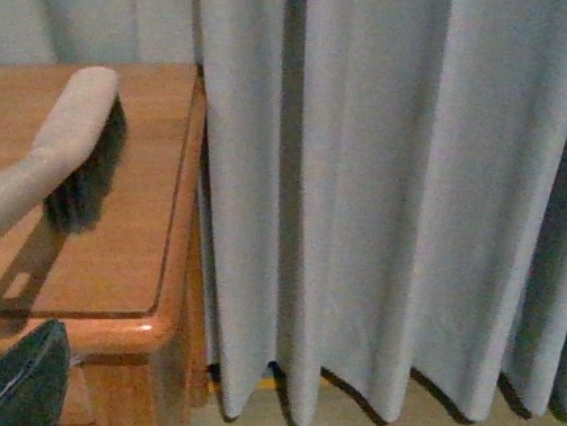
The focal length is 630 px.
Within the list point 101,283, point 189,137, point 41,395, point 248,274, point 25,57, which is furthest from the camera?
point 248,274

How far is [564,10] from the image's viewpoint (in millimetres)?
613

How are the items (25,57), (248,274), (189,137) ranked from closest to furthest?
(189,137) → (25,57) → (248,274)

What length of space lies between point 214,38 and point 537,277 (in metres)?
0.511

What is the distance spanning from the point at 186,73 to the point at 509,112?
0.356 meters

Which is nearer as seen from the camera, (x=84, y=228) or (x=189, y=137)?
(x=84, y=228)

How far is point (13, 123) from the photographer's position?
0.538 meters

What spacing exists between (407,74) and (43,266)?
448mm

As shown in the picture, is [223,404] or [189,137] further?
[223,404]

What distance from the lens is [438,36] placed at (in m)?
0.621

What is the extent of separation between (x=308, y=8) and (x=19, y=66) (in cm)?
30.8

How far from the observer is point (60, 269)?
14.54 inches

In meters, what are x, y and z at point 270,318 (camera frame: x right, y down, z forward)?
(-0.018, 0.147, 0.875)

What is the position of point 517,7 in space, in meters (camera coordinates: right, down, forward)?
(0.236, -0.208, 0.633)

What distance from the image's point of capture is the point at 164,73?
2.085 feet

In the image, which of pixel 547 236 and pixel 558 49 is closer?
pixel 558 49

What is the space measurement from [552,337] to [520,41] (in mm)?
403

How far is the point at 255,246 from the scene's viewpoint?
783 mm

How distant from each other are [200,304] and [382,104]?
0.343m

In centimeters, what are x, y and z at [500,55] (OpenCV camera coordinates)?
(22.7, -16.5, 65.8)

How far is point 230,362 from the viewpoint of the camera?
0.844 m

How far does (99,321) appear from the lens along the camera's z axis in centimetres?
33.8

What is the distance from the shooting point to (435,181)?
695 millimetres
